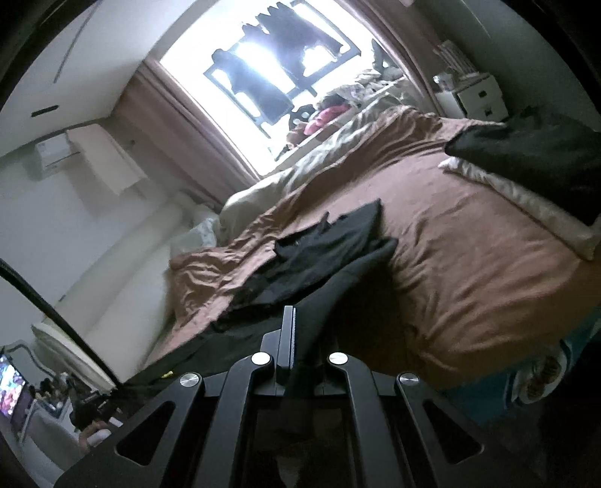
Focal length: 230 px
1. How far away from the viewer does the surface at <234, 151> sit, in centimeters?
Close to 184.6 centimeters.
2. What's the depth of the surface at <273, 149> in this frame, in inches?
Roughly 95.3 inches.
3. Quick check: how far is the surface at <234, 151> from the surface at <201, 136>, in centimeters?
Best guess: 33.4 centimeters.
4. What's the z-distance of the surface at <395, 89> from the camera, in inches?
It's about 53.8 inches away.
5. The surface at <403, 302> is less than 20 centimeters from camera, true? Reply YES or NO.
NO
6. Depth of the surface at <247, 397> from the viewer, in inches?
2.4 inches or so.
